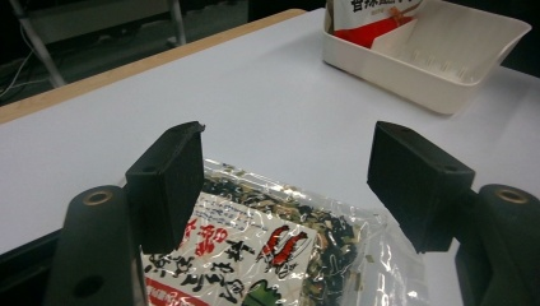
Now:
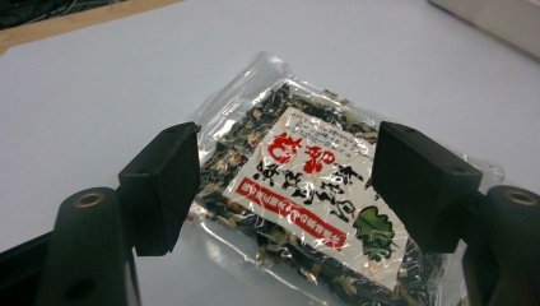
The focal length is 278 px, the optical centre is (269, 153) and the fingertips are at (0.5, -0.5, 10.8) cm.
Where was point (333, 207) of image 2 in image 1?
[221, 289]
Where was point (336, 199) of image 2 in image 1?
[226, 280]
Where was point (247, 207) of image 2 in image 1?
out of view
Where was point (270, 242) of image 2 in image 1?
out of view
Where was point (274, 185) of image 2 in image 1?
[165, 275]
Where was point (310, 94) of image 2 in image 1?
[208, 170]
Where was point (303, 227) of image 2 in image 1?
out of view
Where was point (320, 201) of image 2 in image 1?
[210, 284]
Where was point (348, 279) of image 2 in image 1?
out of view
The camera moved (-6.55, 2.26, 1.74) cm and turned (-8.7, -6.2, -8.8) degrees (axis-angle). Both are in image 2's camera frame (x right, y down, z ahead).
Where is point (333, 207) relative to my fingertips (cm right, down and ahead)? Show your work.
Match in image 1: (221, 289)
Lens distortion: small
With the camera's turn undone = (221, 289) rotated by (8.7, 6.2, 8.8) degrees = (238, 233)
Parallax in x = 238 - 333 = -95 px
Pixels from centre = 238 - 269 = -31 px
Depth = (focal length · move right - pixels from centre · move ahead) / parallax = (278 · (-6.55) - (-31) · 1.74) / (-95) = (-1820.9 - (-53.94)) / (-95) = -1766.96 / (-95) = 18.6 cm
Right of the camera = (x - centre x) · depth / focal length = (333 - 269) · 18.6 / 278 = 4.3 cm
Down from the camera = (y - centre y) · depth / focal length = (207 - 153) · 18.6 / 278 = 3.6 cm
Offset = (right, down, depth) - fingertips = (4.3, 3.6, 18.6) - (0.5, -0.5, 10.8) = (3.8, 4.1, 7.8) cm
Would the fingertips close on that exact spot? no
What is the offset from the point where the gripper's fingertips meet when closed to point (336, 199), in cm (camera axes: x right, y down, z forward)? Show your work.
Match in image 1: (226, 280)
Lens distortion: small
With the camera's turn undone = (226, 280) rotated by (8.7, 6.2, 8.8) degrees = (243, 226)
Parallax in x = 243 - 336 = -93 px
Pixels from centre = 243 - 269 = -26 px
Depth = (focal length · move right - pixels from centre · move ahead) / parallax = (278 · (-6.55) - (-26) · 1.74) / (-93) = (-1820.9 - (-45.24)) / (-93) = -1775.66 / (-93) = 19.1 cm
Right of the camera = (x - centre x) · depth / focal length = (336 - 269) · 19.1 / 278 = 4.6 cm
Down from the camera = (y - centre y) · depth / focal length = (199 - 153) · 19.1 / 278 = 3.2 cm
Offset = (right, down, depth) - fingertips = (4.6, 3.2, 19.1) - (0.5, -0.5, 10.8) = (4.1, 3.7, 8.3) cm
Would the fingertips close on that exact spot? no
